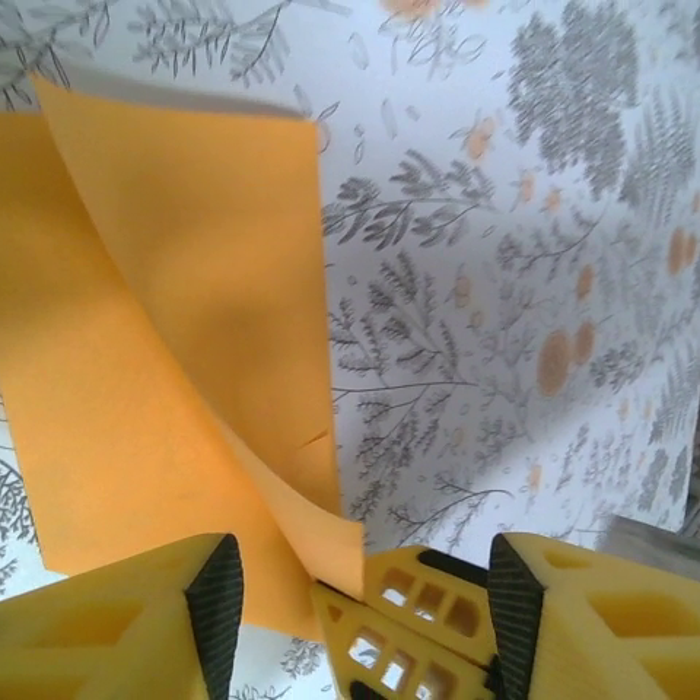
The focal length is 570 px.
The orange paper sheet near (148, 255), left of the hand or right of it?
Left!
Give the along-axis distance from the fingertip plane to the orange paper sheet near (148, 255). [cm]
Something like 7.0 centimeters.
